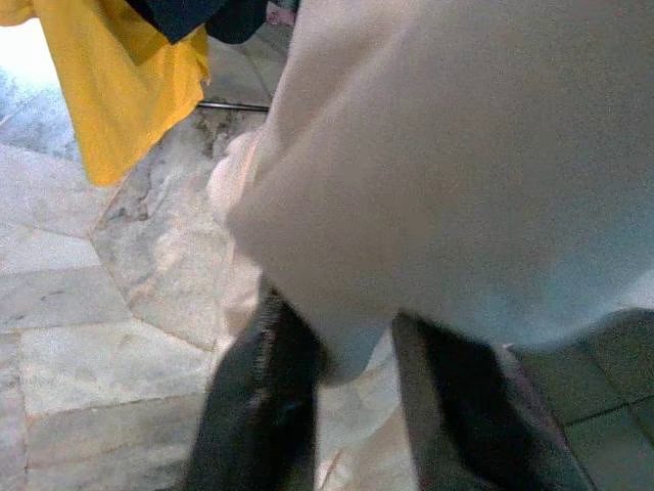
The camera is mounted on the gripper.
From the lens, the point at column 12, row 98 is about 36.3 in away.
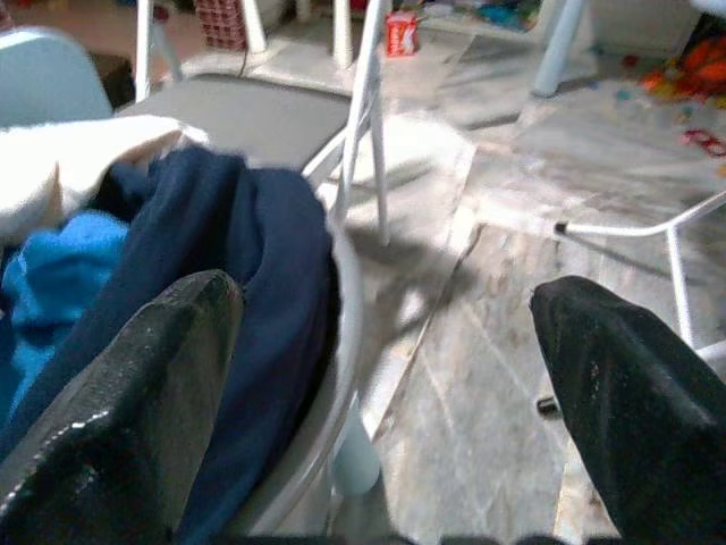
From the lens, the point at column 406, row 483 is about 28.7 in away.
